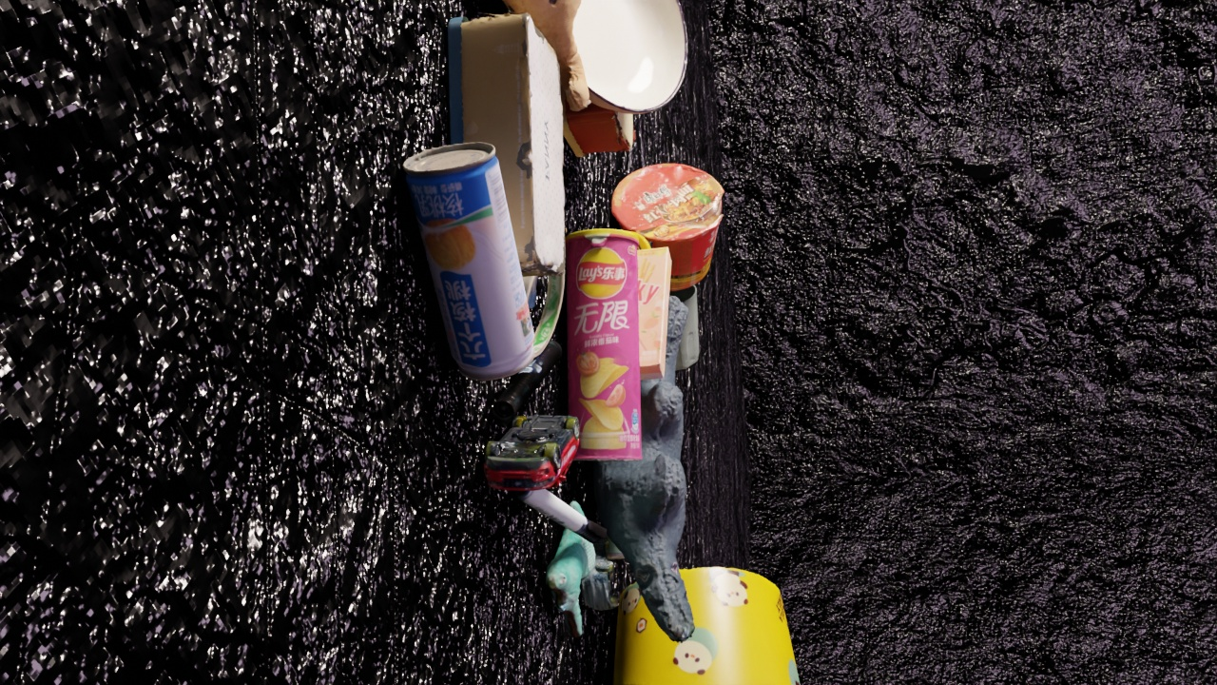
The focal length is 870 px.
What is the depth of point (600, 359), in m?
0.78
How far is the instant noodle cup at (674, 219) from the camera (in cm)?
108.8
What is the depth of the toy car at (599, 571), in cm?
82.6
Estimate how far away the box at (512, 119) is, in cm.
59.5
